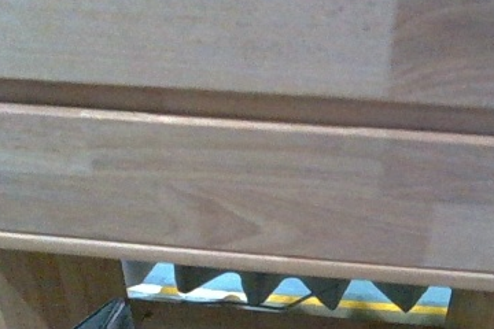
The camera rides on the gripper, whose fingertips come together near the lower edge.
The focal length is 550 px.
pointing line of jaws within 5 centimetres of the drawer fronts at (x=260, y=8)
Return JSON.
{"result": true}
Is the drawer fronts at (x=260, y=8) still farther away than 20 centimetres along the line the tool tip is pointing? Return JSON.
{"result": true}
